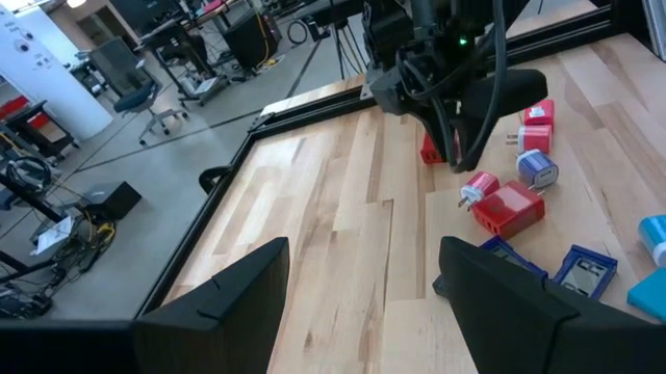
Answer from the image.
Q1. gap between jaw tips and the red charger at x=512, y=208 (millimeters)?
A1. Roughly 294 mm.

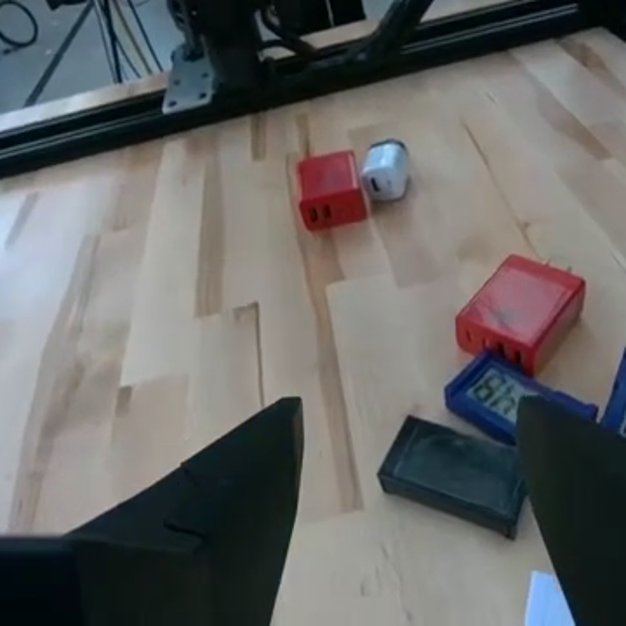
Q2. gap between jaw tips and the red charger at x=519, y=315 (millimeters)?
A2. Roughly 185 mm.

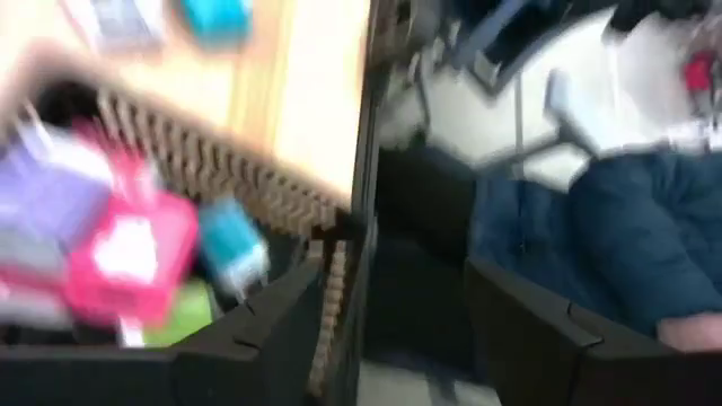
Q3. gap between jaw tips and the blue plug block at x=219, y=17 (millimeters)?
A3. Roughly 187 mm.

